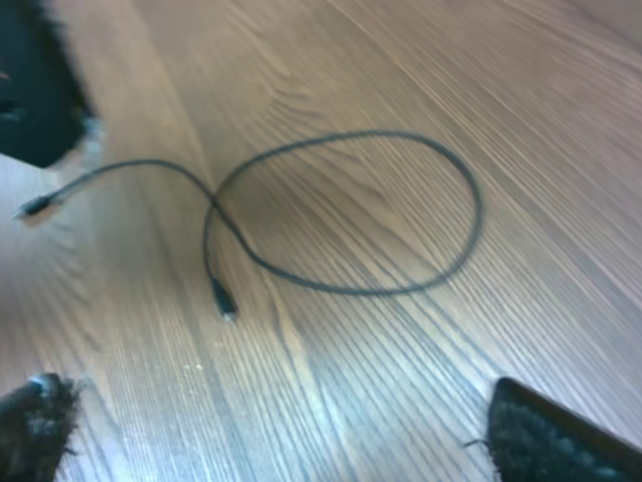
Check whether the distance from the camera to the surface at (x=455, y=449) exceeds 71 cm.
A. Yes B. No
B.
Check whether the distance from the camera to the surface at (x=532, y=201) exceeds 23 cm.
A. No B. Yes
B.
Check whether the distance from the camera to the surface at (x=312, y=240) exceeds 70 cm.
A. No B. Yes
A.
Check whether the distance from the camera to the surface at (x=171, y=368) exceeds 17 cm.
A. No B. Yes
B.
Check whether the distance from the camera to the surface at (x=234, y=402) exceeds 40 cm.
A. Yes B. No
B.
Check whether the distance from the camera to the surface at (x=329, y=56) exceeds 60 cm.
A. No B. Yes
A.
